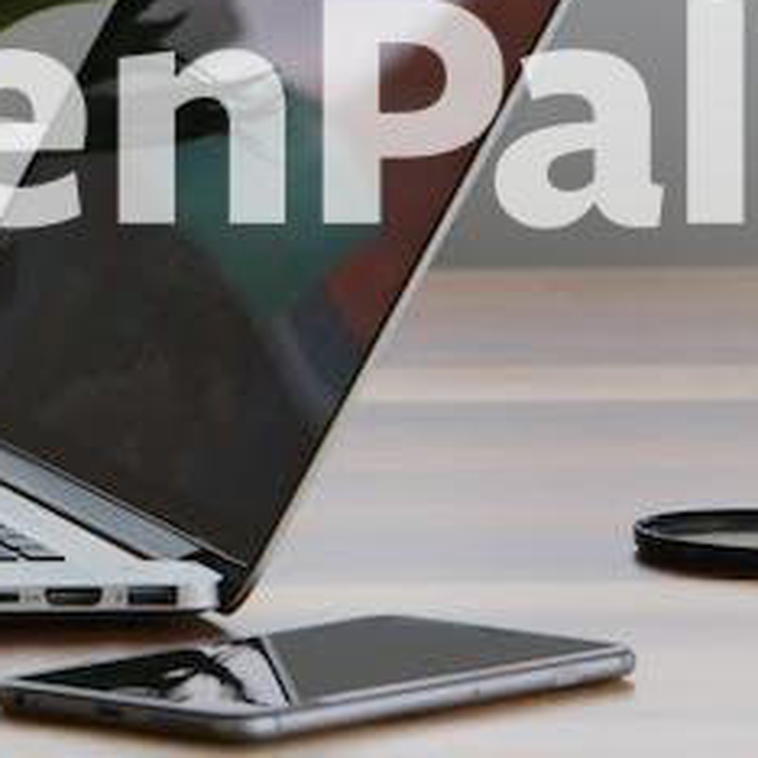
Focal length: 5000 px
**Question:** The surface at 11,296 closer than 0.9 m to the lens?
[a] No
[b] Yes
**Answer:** a

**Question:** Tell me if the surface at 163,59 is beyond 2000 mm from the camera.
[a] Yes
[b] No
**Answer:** b

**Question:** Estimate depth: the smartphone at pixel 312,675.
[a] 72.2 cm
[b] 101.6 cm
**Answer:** b

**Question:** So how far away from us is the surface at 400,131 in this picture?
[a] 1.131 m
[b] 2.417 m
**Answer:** a

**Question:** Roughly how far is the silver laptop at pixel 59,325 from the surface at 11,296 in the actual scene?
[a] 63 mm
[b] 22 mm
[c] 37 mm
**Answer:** c

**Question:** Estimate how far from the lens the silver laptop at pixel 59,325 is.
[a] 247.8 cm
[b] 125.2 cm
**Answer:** b

